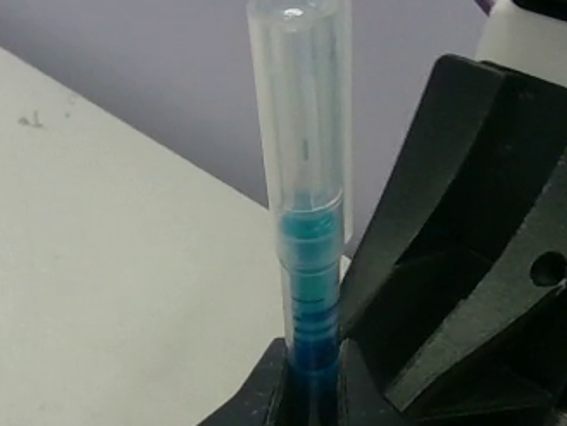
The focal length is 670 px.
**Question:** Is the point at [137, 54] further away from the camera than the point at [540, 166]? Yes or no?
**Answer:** Yes

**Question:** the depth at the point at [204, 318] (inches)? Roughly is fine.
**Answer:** 24

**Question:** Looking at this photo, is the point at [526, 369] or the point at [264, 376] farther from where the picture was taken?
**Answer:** point at [526, 369]

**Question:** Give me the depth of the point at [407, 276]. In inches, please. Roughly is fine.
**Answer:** 7

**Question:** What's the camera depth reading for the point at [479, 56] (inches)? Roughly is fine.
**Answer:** 8

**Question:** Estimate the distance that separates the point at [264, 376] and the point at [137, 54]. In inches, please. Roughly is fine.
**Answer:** 30

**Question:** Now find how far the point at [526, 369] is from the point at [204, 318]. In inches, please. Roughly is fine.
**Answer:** 18

